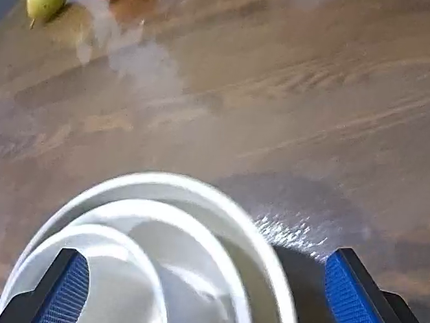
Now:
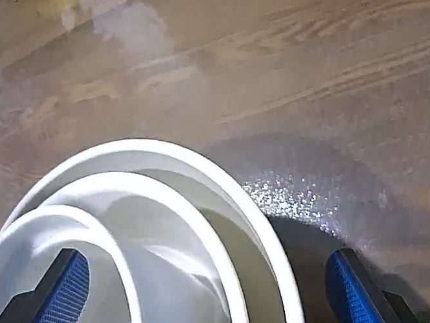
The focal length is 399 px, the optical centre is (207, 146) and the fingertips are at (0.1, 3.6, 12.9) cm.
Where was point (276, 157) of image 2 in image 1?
[275, 193]
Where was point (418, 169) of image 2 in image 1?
[398, 208]
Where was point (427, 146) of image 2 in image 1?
[406, 188]
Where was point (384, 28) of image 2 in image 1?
[375, 83]
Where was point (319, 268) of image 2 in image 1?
[310, 291]
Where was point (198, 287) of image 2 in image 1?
[206, 303]
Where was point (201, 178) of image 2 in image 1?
[214, 208]
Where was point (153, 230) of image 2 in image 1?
[168, 252]
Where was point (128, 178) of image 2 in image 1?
[149, 205]
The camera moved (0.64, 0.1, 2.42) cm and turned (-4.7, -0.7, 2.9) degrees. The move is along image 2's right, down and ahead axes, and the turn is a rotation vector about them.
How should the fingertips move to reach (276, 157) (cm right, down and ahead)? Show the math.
Same point in image 1: (275, 193)
Lens distortion: small
Without the rotation = (275, 193) rotated by (4.7, 0.7, -2.9) degrees = (281, 157)
Parallax in x = 281 − 276 = 5 px, too small to triangulate
Depth ≈ 17.1 cm
Right of the camera = (x − centre x) × depth / focal length = (276 − 207) × 17.1 / 399 = 3.0 cm
Down from the camera = (y − centre y) × depth / focal length = (157 − 146) × 17.1 / 399 = 0.5 cm
From the fingertips = (right, down, depth) − fingertips = (3.0, 0.5, 17.1) − (0.1, 3.6, 12.9) = (2.9, -3.1, 4.2) cm
Between the fingers? no
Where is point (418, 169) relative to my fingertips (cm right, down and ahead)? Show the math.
Same point in image 1: (398, 208)
Lens distortion: too large to triangulate
Depth ≈ 13.7 cm
Right of the camera ≈ 8.0 cm
Down from the camera ≈ 0.9 cm
From the fingertips = (right, down, depth) − fingertips = (8.0, 0.9, 13.7) − (0.1, 3.6, 12.9) = (7.9, -2.7, 0.8) cm
Between the fingers? no
